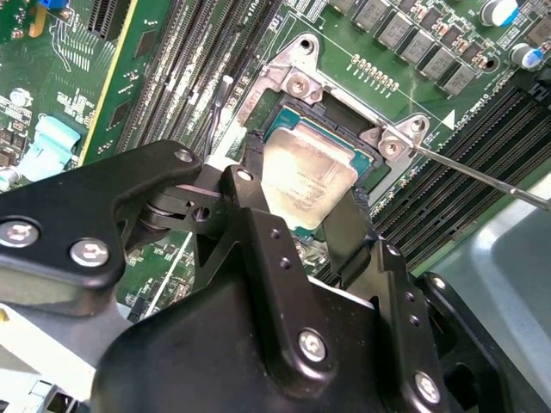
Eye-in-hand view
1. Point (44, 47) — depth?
Roughly 135 mm from the viewpoint.
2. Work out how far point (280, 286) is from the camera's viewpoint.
Somewhere near 70 mm.
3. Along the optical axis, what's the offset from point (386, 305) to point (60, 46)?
47 mm, approximately.
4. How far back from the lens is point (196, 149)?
Estimated at 152 mm.
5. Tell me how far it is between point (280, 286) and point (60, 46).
It's about 134 mm.
